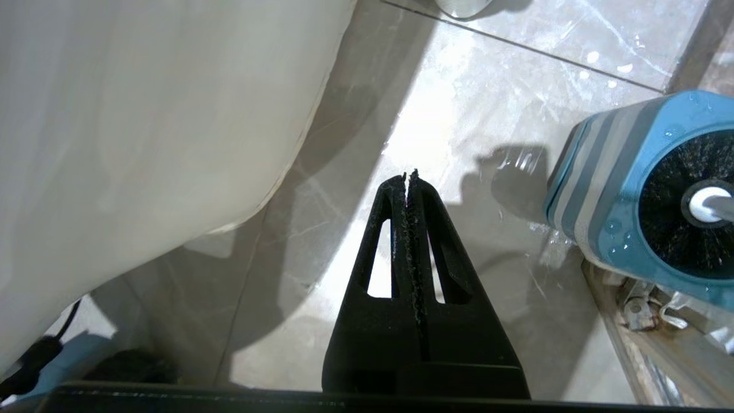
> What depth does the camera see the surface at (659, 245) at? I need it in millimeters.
208 mm
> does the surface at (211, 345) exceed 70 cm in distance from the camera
no
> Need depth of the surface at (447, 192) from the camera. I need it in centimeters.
39.1 cm
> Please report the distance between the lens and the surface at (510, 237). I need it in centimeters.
39.5 cm
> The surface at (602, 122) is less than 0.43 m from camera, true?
yes
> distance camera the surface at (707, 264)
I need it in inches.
8.0 in
